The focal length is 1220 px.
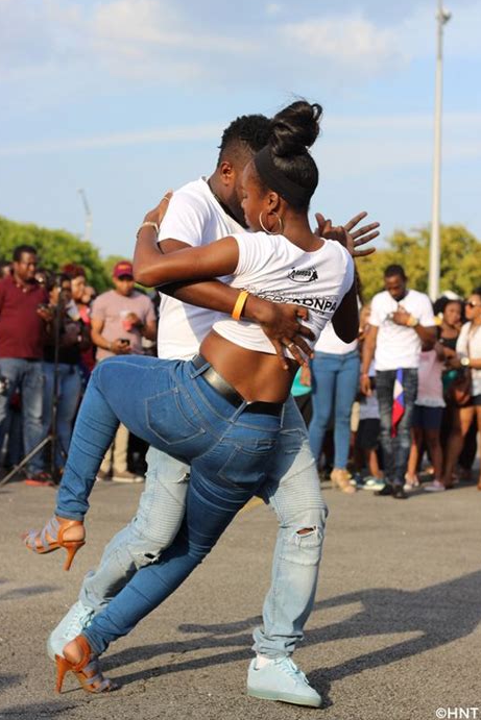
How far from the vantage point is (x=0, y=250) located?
243 ft

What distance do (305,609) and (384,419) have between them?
787 centimetres

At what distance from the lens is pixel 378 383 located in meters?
12.6

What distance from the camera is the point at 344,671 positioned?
17.4 feet

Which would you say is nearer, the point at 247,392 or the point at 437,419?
the point at 247,392

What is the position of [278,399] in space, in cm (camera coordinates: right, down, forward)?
(14, 15, 449)

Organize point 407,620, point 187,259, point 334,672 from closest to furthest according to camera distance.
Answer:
point 187,259, point 334,672, point 407,620

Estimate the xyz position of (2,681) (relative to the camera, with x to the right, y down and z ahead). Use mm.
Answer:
(-966, 1310, 4959)

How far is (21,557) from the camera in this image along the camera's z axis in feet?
26.5

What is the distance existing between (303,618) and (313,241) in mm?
1474

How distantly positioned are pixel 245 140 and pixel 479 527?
604 cm

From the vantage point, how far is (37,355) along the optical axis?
1230 cm

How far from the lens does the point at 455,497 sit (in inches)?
496

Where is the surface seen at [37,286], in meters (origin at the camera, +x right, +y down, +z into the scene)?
(-2.07, -0.76, 12.44)

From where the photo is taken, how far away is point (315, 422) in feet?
40.9

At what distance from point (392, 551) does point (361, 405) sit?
5395mm

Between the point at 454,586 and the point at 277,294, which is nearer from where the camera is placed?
the point at 277,294

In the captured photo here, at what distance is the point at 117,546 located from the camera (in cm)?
488

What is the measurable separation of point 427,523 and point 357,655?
4.96 meters

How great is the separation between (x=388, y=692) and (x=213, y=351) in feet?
5.39

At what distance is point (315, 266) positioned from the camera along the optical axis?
448 centimetres

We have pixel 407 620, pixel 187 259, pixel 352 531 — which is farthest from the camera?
pixel 352 531

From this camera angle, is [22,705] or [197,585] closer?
[22,705]
